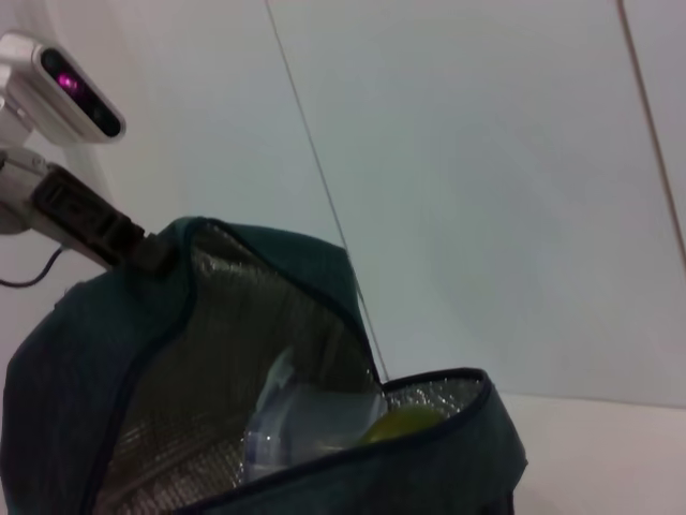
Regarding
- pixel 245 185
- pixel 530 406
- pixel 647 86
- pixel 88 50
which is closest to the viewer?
pixel 647 86

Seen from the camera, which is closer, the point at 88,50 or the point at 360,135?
the point at 360,135

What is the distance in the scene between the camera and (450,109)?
1.714 feet

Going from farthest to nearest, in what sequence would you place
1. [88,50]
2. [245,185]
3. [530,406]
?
[88,50] → [245,185] → [530,406]

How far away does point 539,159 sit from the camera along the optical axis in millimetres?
474

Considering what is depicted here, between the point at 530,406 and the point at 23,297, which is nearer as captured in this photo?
the point at 530,406

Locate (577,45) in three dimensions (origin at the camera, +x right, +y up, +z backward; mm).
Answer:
(149, 140, -430)

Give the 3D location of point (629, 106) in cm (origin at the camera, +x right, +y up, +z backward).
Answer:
(17.7, 9.7, -41.5)

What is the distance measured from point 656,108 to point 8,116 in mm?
412

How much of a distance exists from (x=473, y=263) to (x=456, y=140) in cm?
10.4

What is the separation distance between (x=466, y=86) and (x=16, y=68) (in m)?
0.32

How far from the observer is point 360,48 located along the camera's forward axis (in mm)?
579

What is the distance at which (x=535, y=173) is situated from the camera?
48.0 cm

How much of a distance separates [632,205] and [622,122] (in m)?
0.05

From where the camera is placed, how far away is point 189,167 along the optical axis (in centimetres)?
89.5

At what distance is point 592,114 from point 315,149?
0.31 m

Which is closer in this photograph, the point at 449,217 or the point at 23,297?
the point at 449,217

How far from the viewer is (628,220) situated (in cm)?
43.7

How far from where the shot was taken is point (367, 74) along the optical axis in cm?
58.3

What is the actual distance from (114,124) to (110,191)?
2.328 ft

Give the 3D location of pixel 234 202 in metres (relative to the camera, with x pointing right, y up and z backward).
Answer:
(-0.148, 0.073, -0.828)

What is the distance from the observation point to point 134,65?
3.060ft

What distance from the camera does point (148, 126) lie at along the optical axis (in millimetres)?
954
